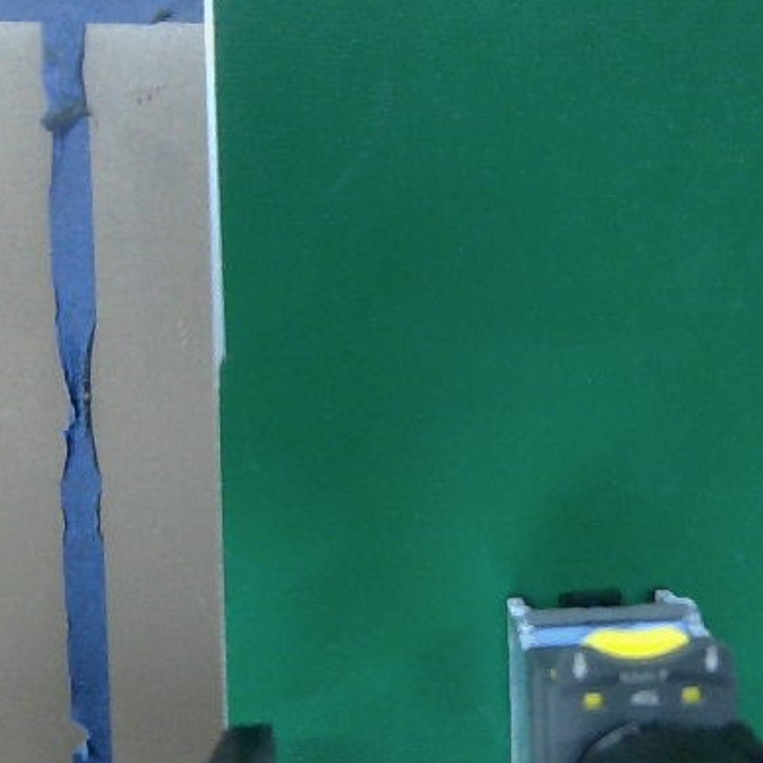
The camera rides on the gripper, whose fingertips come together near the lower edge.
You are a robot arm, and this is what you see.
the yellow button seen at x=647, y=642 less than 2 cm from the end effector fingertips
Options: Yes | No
No
